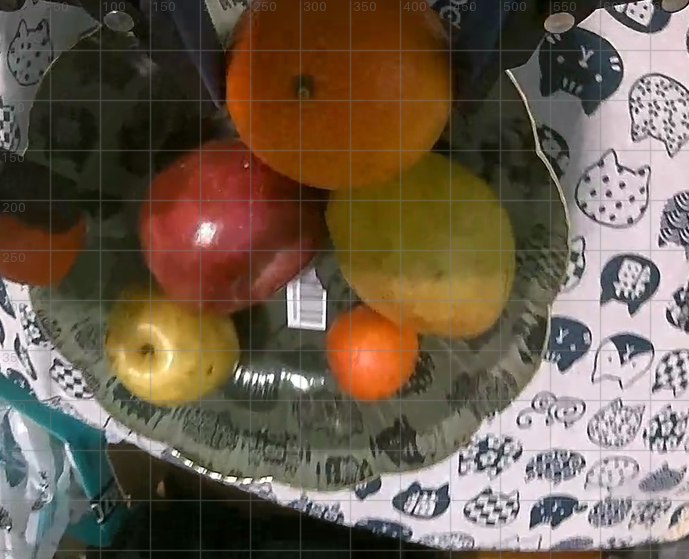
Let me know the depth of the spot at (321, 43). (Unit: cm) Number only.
8.4

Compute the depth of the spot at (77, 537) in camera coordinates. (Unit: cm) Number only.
44.4

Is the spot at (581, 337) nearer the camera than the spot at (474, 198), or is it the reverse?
spot at (474, 198)

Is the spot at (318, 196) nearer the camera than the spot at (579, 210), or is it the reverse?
spot at (318, 196)

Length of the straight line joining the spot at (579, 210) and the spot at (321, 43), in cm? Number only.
15.2

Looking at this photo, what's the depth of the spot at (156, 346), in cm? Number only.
15.6

